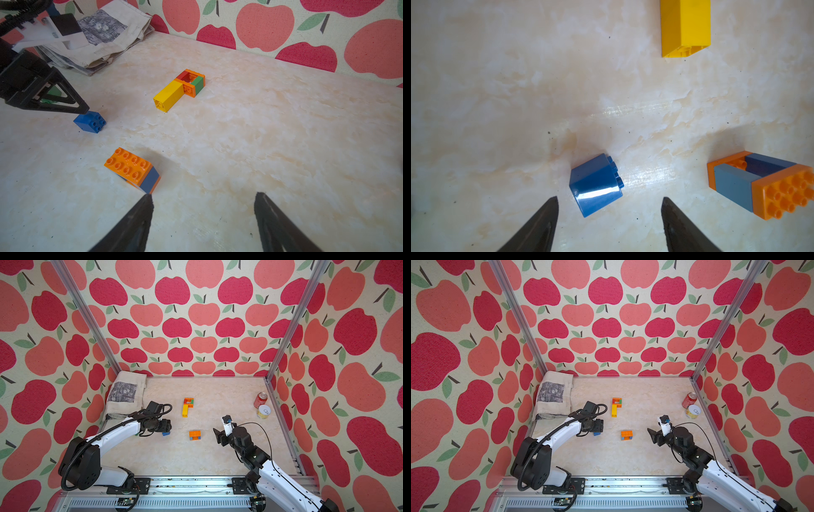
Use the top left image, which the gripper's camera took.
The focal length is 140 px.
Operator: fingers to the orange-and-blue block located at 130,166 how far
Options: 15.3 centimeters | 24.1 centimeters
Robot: 15.3 centimeters
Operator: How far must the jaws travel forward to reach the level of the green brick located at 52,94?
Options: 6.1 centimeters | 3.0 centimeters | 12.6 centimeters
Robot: 12.6 centimeters
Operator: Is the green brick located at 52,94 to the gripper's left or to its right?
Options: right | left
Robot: left
